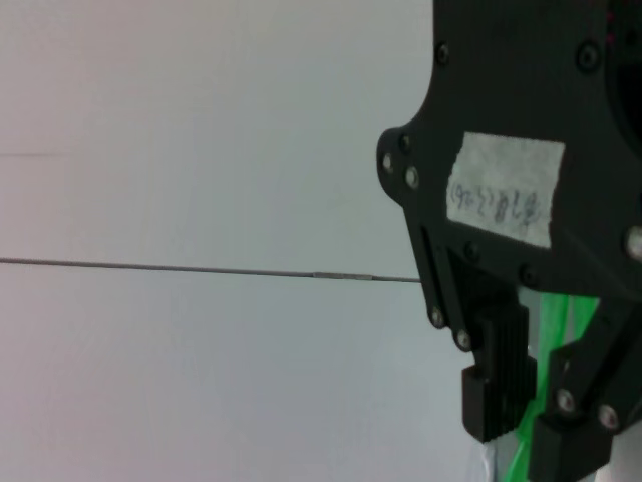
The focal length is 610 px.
At what distance from the camera does the spot at pixel (x=314, y=322) appear? 0.454 m or so.
At what distance from the camera does the spot at pixel (x=395, y=77) appear? 0.454 m or so.
At what distance from the camera does the spot at pixel (x=141, y=162) appear? 0.456 m or so.
At what distance from the camera does the spot at pixel (x=133, y=248) appear? 0.454 m or so.
At what distance from the camera does the spot at pixel (x=423, y=28) appear? 0.454 m or so.
At what distance from the camera does the spot at pixel (x=26, y=83) appear? 0.459 m or so.
